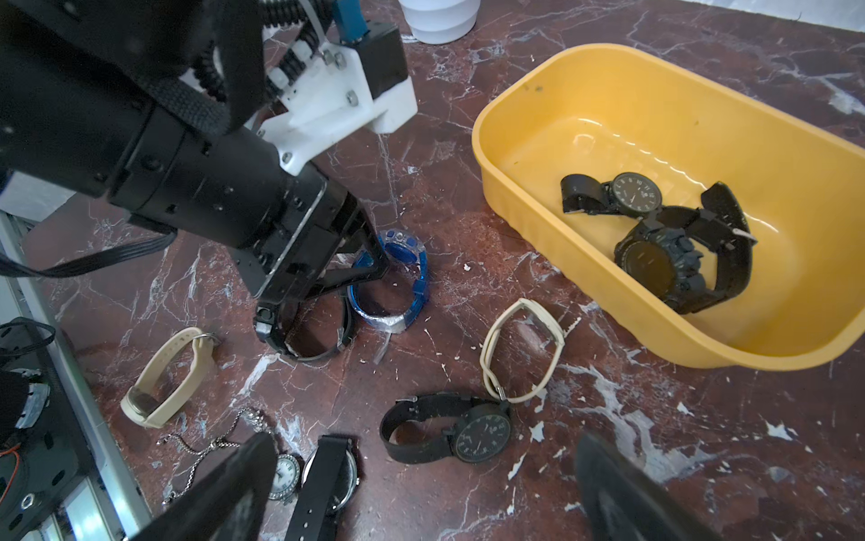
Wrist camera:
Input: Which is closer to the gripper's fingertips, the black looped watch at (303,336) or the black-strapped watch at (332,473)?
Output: the black-strapped watch
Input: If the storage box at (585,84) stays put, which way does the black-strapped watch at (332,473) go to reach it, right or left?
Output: right
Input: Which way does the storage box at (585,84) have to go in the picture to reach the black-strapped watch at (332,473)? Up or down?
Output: down
